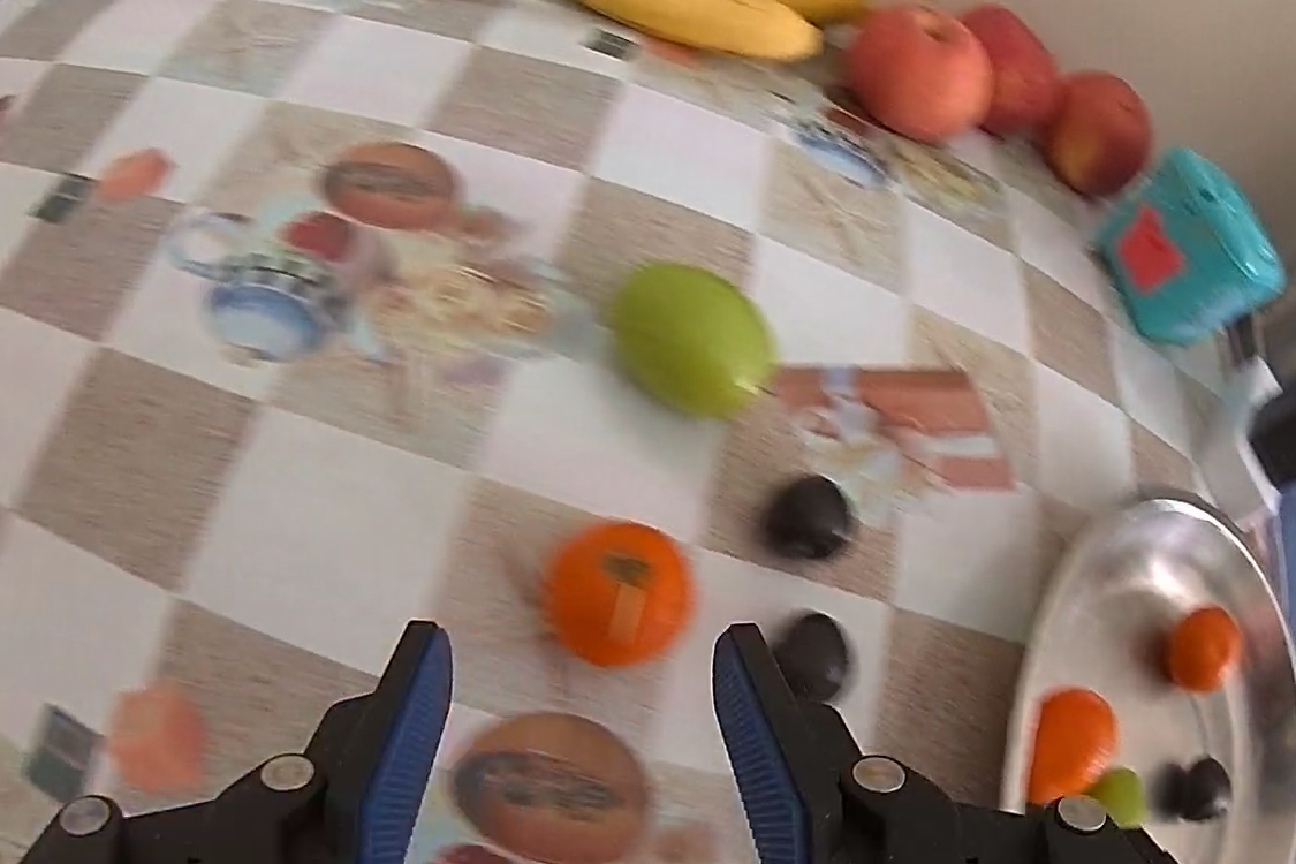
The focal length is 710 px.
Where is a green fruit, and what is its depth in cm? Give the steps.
Location: (695, 345)
Edge pixels: (619, 290), (761, 386)
Size in pixels = √((761 − 619)² + (386 − 290)²) = 171 px
True size ≈ 4.8 cm
Depth = focal length × true size ÷ size in pixels = 710 × 4.8 ÷ 171 = 19.9 cm
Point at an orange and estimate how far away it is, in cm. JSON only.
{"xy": [1080, 735], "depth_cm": 15.9}
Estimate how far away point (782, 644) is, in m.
0.18
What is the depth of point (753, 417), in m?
0.22
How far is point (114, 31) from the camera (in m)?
0.24
